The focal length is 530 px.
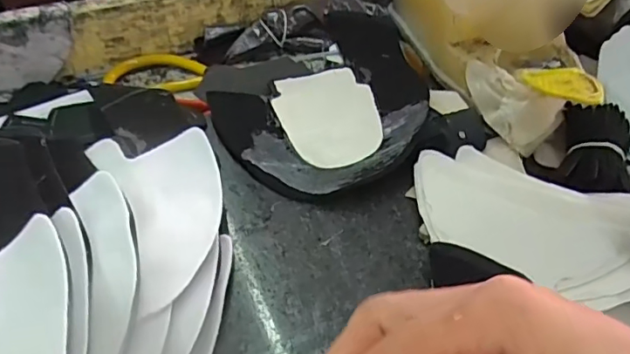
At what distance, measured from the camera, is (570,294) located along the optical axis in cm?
32.3

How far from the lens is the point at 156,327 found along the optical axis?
0.283 meters

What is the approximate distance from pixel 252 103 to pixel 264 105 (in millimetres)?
10

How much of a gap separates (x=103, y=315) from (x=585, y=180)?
0.310 metres

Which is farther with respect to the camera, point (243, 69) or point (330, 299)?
point (243, 69)

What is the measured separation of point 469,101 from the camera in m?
0.432

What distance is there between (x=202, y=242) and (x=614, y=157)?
290 millimetres

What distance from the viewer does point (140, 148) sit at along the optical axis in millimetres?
382

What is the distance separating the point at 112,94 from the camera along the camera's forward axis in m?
0.432

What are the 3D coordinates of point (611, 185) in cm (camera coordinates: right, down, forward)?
(19.8, 0.6, 35.5)

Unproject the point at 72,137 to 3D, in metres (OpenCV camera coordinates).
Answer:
(-0.181, -0.030, 0.398)

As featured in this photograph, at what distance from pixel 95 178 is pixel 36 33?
0.199 meters

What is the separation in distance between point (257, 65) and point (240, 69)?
0.055 ft

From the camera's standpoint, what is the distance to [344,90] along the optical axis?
451mm

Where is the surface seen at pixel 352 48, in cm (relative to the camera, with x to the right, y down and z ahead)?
(3.5, -12.3, 50.8)

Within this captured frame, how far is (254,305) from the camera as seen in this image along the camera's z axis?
0.327 m

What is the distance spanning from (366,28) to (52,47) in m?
0.290

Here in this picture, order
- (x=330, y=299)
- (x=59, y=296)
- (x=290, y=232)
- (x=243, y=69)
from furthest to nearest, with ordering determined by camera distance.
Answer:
(x=243, y=69) → (x=290, y=232) → (x=330, y=299) → (x=59, y=296)

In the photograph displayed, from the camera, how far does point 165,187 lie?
0.352m

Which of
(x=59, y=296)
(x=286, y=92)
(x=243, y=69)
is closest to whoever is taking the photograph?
(x=59, y=296)

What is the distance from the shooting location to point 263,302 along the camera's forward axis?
1.076ft

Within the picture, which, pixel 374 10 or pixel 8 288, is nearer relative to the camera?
pixel 8 288

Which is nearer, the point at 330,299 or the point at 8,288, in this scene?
the point at 8,288
